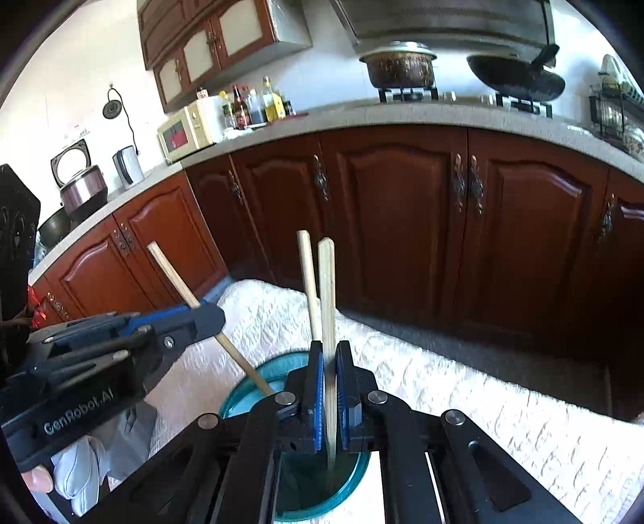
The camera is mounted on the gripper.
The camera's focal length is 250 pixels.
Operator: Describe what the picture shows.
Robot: A robot gripper holds a light wooden stick over a teal bowl on a white quilted cloth, with more sticks nearby and a kitchen with dark reddish-brown wooden cabinets, a stove and cookware behind.
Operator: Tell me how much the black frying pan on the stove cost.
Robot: I can't tell what the frying pan cost from a photo.
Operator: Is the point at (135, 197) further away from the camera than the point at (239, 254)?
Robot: No
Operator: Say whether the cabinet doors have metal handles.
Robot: Yes, the cabinet doors have metal handles.
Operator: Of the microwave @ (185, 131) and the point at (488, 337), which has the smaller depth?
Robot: The point at (488, 337) sits closer.
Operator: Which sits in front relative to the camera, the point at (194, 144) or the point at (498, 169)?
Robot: The point at (498, 169), by the look of it.
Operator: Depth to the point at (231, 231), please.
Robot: I'd say 110.0 cm.
